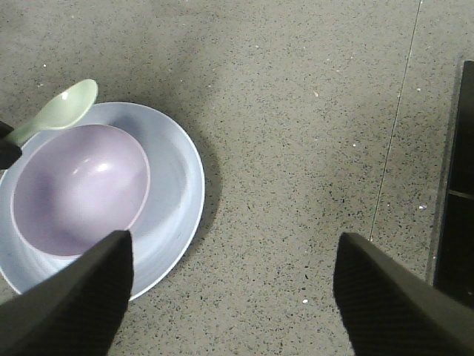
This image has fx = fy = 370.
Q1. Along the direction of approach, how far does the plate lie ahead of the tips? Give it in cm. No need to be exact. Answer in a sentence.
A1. For the fingertips to be even with the plate, the arm must advance 22 cm.

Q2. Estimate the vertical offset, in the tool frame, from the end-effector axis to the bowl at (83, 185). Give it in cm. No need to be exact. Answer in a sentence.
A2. The gripper's vertical error to the bowl at (83, 185), expressed in its own frame, is 9 cm down.

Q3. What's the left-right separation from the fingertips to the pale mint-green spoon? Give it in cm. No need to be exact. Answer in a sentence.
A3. Taken left-right from the claw, the pale mint-green spoon is located 14 cm left.

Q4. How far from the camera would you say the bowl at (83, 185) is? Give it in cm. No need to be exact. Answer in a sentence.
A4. The bowl at (83, 185) has a depth from the camera of 40 cm.

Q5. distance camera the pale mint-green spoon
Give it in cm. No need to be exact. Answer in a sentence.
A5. Relative to the camera, the pale mint-green spoon sits at a depth of 30 cm.

